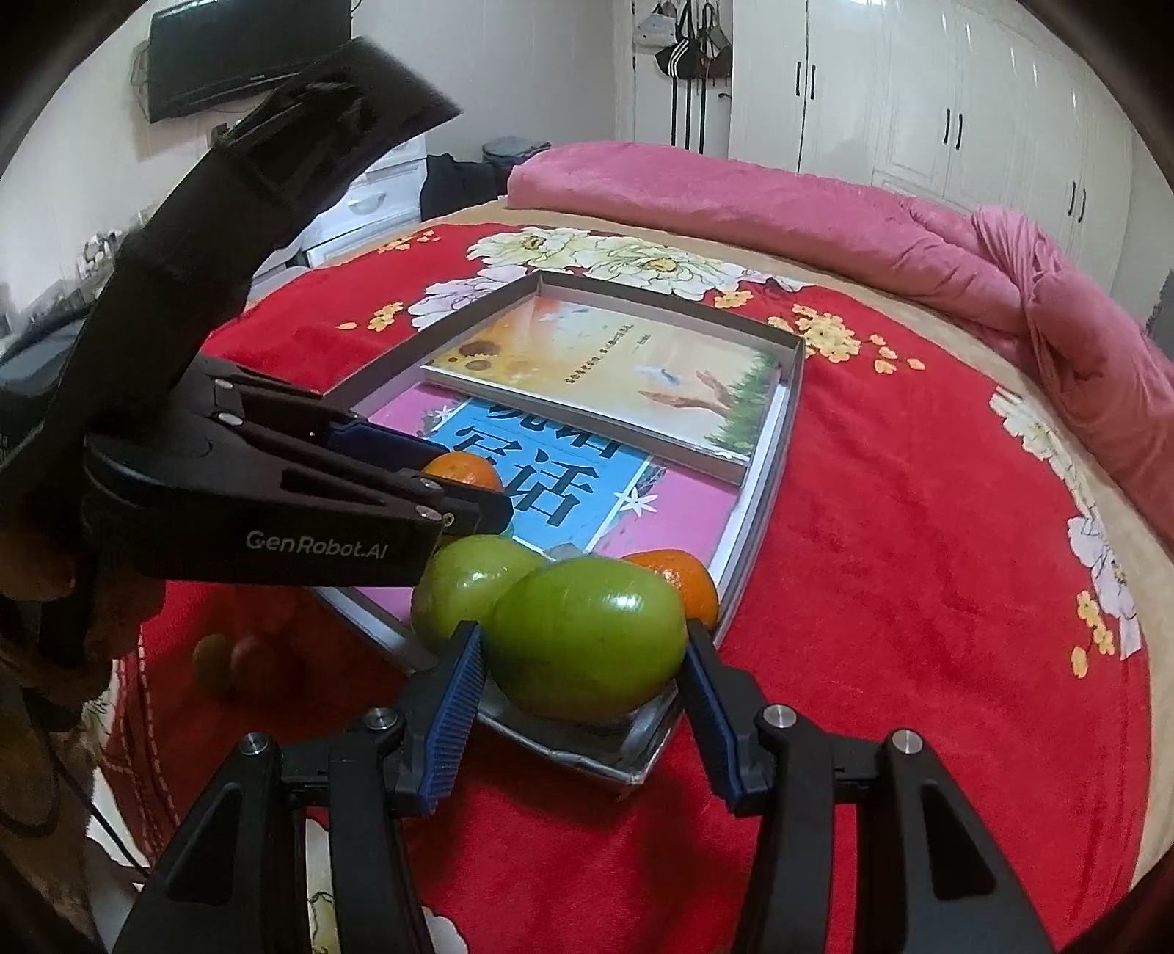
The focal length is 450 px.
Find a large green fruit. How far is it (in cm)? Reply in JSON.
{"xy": [588, 637], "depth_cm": 8.9}
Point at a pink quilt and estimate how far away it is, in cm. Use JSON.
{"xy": [727, 197], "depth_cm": 53.2}
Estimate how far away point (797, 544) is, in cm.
18.5
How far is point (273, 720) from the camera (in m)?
0.132
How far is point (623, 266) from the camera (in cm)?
41.6
